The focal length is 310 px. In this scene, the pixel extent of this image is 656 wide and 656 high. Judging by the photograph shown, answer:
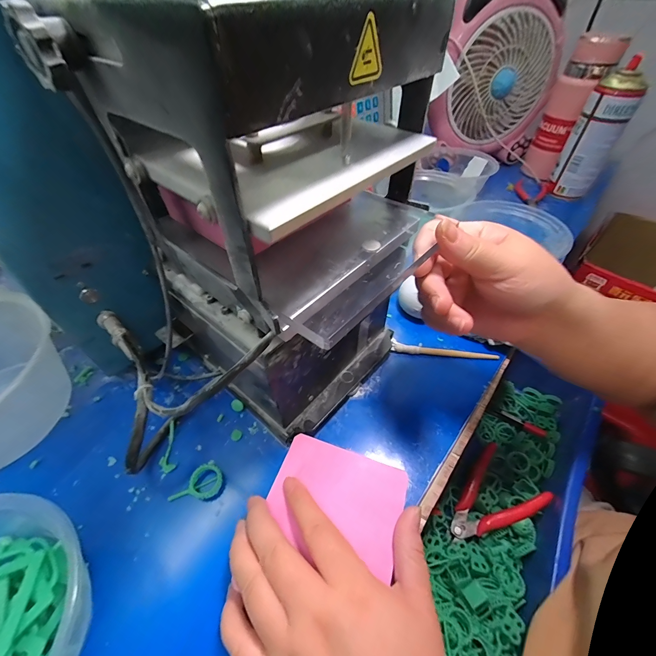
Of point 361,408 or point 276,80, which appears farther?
point 361,408

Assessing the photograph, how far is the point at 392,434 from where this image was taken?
0.901 feet

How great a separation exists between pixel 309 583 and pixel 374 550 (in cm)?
5.1

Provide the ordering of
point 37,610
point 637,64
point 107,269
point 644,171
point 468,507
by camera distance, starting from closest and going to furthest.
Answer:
1. point 37,610
2. point 107,269
3. point 468,507
4. point 637,64
5. point 644,171

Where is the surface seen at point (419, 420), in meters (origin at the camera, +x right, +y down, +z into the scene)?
(0.083, 0.084, 0.283)

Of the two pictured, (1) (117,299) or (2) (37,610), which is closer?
(2) (37,610)

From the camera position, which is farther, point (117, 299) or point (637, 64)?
point (637, 64)

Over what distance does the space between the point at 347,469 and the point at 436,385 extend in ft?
0.421

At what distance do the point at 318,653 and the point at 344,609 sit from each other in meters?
0.021

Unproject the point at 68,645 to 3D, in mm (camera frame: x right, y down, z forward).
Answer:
(-143, 175, 172)

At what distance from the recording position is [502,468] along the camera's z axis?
0.386 m

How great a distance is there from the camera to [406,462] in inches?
10.09

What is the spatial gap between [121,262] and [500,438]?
0.460m

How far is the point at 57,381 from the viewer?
311mm

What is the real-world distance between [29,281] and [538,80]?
0.783 metres

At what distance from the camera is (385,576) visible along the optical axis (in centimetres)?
19.1

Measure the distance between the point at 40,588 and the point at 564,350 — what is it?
14.45 inches

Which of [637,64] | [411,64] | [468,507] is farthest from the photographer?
[637,64]

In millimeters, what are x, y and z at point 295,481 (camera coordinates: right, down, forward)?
(-23, 108, 220)

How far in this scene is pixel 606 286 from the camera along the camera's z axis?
1.814 ft

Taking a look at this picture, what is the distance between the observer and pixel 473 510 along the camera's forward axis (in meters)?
0.352

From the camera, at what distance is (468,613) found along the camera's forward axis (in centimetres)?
28.1

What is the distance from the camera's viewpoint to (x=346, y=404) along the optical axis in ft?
0.961
